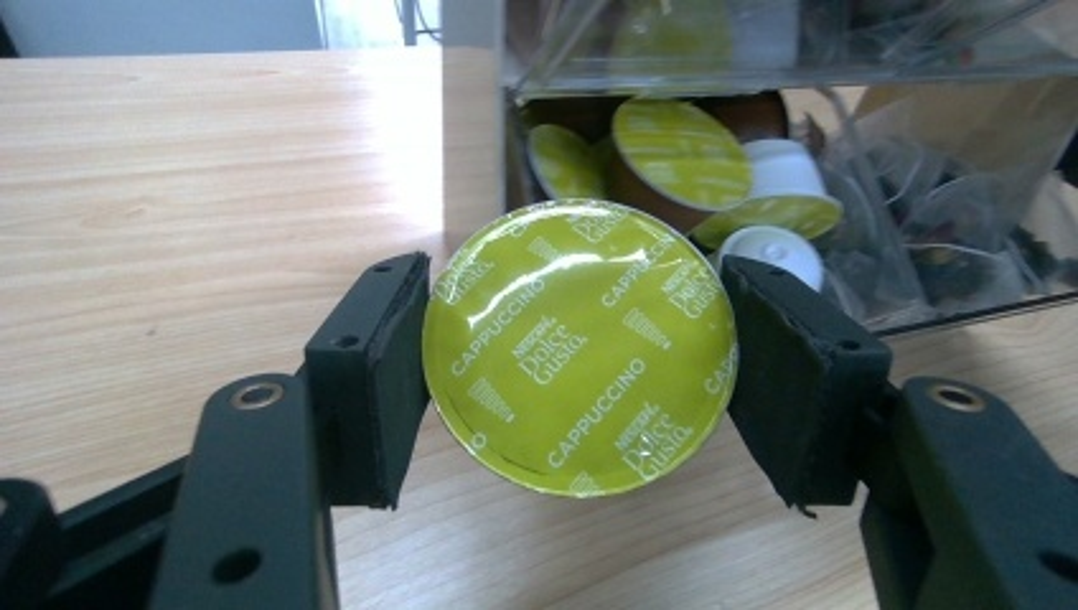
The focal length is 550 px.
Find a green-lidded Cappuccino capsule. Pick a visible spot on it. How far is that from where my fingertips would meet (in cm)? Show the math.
Where the fingertips would meet: pixel (563, 281), depth ≈ 10.8 cm
Green-lidded Cappuccino capsule: pixel (580, 336), depth ≈ 8.4 cm
Forward = object depth - fingertip depth = 8.4 - 10.8 = -2.4 cm
Right of the fingertips ≈ 0.2 cm
Down from the fingertips ≈ 0.9 cm
Distance = √(forward² + right² + down²) = √((-2.4)² + 0.2² + 0.9²) = 2.6 cm
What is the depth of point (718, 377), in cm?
8.5
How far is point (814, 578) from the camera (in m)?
0.195
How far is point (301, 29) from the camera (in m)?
1.747
